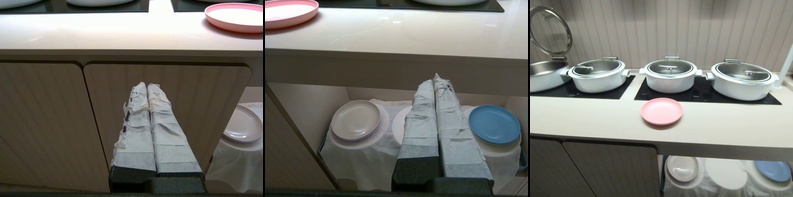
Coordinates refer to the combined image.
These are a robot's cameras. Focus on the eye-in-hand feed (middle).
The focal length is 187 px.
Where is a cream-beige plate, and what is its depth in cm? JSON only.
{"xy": [355, 124], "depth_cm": 74.2}
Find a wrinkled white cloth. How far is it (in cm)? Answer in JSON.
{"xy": [363, 156], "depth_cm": 67.3}
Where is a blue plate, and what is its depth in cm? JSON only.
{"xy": [494, 124], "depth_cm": 74.2}
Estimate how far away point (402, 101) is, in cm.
89.2
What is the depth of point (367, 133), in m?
0.69
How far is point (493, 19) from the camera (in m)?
0.49
